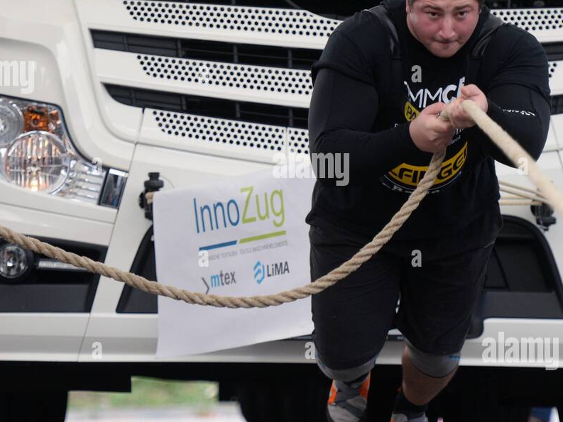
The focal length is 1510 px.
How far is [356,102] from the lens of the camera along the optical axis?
4806 mm

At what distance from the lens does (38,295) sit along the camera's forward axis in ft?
18.6

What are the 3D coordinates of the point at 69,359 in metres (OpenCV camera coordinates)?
(-0.79, 0.56, 5.68)

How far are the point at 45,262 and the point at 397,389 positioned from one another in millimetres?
2029

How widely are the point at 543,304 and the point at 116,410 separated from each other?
913 inches

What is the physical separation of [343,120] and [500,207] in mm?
1181

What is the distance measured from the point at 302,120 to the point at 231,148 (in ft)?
0.99

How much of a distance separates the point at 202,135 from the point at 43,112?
0.61 meters

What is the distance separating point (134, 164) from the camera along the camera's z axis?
5.67 meters

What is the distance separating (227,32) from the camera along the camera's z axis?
580 centimetres

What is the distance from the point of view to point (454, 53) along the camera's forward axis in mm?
4838

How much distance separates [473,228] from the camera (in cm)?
512

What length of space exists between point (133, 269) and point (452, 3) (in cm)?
173

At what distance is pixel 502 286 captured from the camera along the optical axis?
5.78 meters

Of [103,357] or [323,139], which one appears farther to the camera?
[103,357]

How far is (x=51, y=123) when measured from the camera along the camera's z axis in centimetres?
565

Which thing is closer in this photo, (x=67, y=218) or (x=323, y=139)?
(x=323, y=139)

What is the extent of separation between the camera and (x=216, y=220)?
226 inches

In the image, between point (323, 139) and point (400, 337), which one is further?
point (400, 337)

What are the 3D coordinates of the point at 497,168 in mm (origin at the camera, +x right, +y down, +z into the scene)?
(843, -166, 5894)

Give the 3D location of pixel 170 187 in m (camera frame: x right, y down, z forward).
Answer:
(-0.41, -0.09, 5.66)
